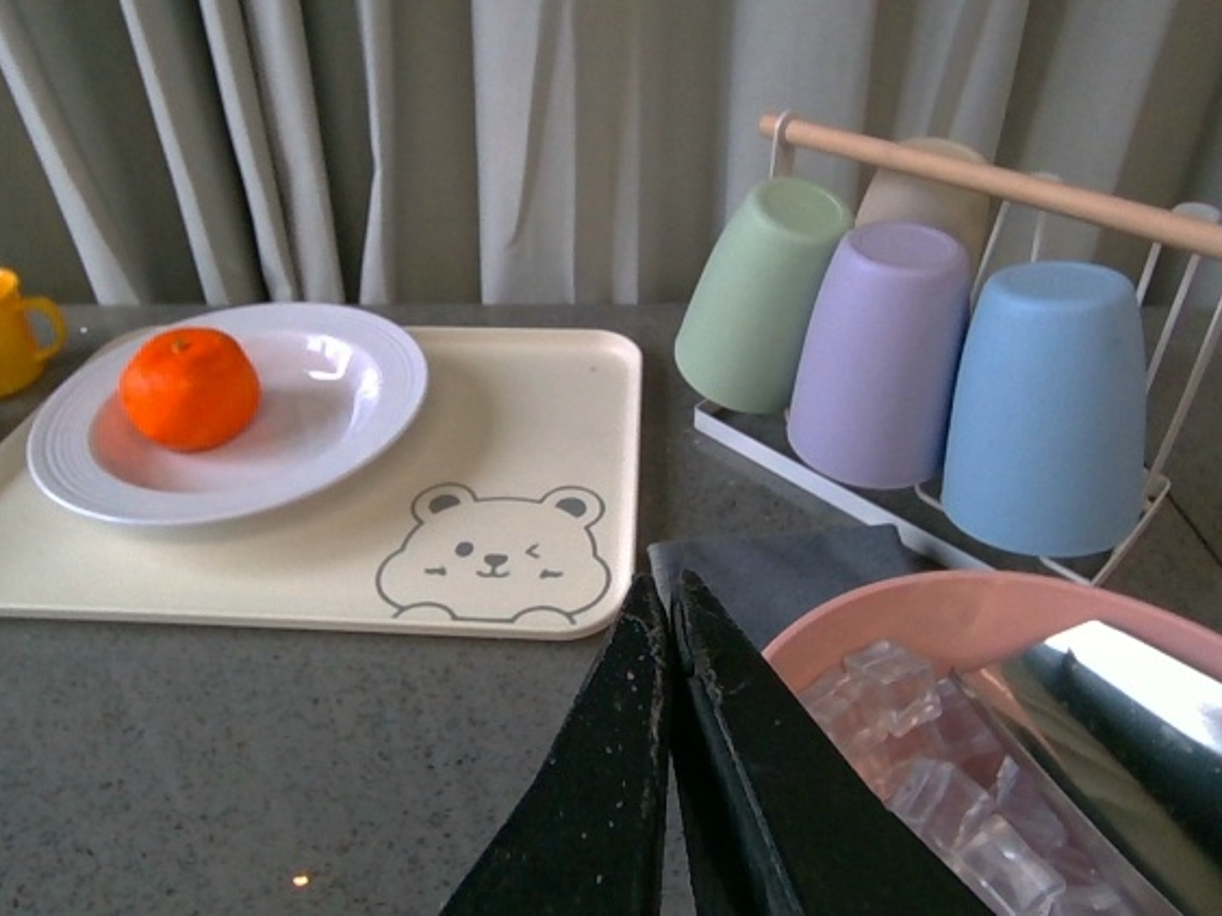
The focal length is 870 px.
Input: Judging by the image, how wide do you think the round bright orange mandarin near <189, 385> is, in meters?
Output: About 0.071 m.
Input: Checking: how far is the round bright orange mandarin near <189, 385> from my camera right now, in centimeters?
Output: It's about 48.1 cm away.
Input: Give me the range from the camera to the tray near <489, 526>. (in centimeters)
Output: Roughly 45.6 cm from the viewpoint.
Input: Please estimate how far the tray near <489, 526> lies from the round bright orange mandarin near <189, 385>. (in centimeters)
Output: About 18.8 cm.
